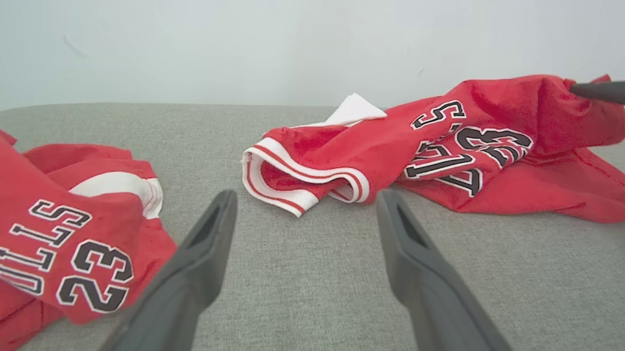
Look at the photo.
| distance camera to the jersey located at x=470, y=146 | 31.2 centimeters |
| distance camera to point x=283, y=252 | 24.3 centimeters |
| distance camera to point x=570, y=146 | 32.7 centimeters |
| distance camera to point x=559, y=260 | 26.9 centimeters |
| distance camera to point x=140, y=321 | 6.3 centimeters |
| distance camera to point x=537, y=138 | 33.7 centimeters |
